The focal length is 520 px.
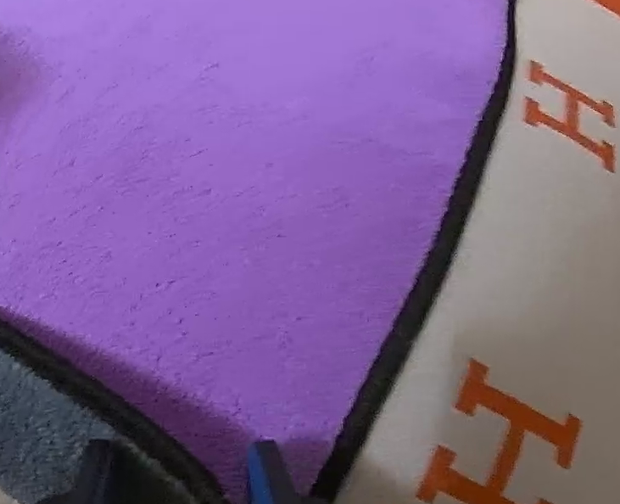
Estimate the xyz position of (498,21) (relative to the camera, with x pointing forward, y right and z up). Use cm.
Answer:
(22.0, 9.5, 10.9)

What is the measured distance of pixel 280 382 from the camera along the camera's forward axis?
14.3 centimetres

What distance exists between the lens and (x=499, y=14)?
0.728 ft

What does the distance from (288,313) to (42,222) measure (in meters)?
0.089

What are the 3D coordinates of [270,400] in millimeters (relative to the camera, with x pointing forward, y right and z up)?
(141, -10, -41)

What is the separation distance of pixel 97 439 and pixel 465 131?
162mm

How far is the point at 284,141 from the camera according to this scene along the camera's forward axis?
180mm

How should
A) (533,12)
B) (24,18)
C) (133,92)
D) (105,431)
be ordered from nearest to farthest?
(105,431)
(133,92)
(24,18)
(533,12)

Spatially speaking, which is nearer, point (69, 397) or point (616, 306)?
point (69, 397)

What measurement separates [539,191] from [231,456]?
0.473 ft

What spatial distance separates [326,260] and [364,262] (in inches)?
0.46

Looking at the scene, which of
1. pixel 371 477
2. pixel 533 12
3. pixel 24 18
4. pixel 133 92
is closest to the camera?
pixel 371 477

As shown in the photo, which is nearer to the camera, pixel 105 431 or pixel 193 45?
pixel 105 431

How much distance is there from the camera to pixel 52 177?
0.168m

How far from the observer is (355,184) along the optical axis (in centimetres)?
17.4

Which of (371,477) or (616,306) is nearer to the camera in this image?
(371,477)

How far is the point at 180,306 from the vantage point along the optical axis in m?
0.151

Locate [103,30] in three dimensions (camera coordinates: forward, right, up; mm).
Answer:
(203, -85, 101)

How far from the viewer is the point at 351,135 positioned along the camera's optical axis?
183mm

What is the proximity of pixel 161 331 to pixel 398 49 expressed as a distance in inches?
5.80

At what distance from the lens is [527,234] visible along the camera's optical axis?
0.175 meters

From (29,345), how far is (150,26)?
0.481ft

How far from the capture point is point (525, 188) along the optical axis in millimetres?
183
